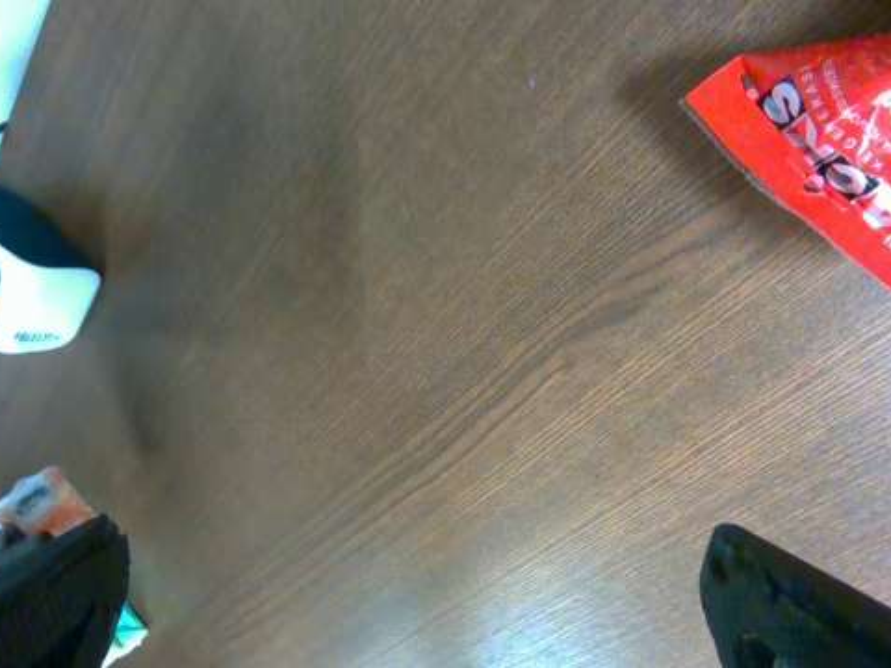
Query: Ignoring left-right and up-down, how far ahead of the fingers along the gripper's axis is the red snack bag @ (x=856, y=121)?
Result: Approximately 5.9 inches
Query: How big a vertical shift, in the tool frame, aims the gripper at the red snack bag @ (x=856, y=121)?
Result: Up 2.0 inches
